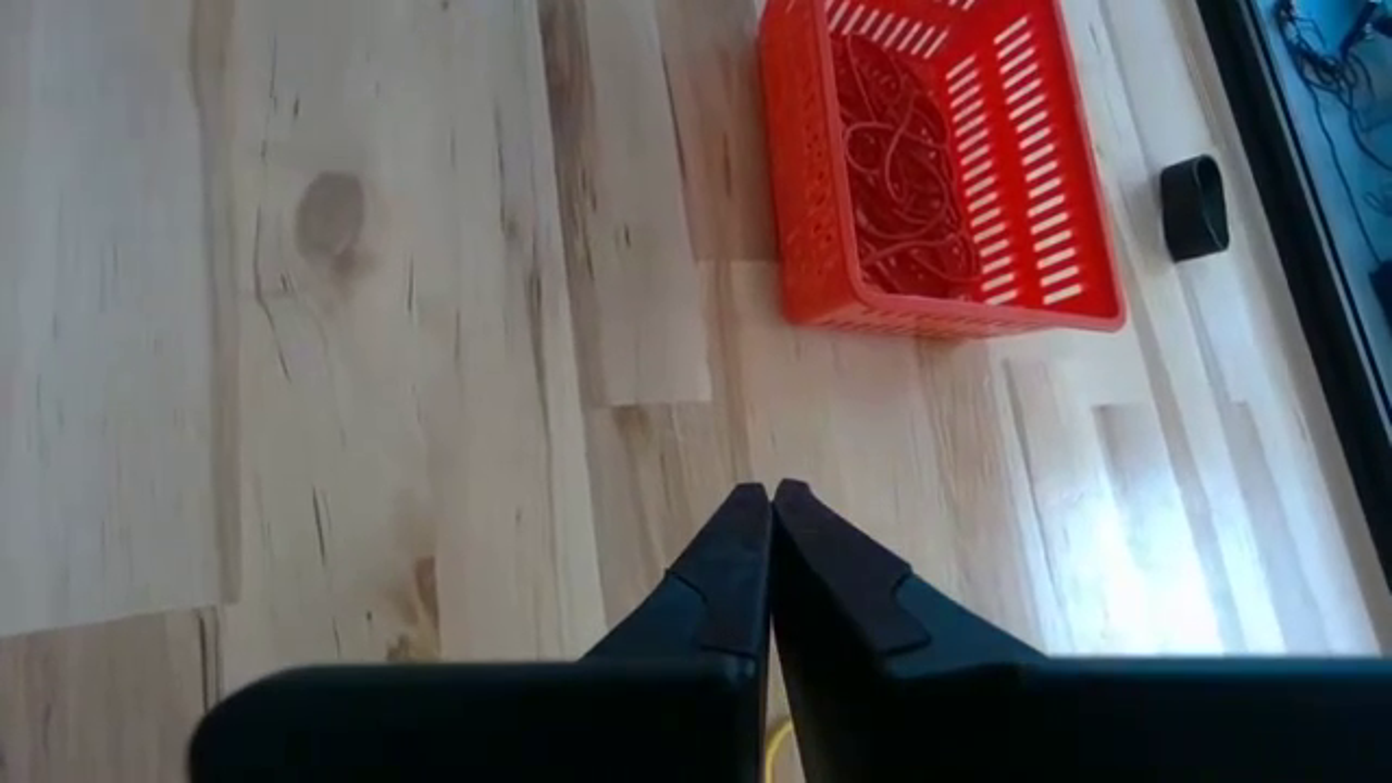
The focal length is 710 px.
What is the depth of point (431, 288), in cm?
20.4
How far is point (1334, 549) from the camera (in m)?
0.35
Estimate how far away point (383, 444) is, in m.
0.19
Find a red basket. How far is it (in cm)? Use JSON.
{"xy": [984, 46], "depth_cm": 28.9}
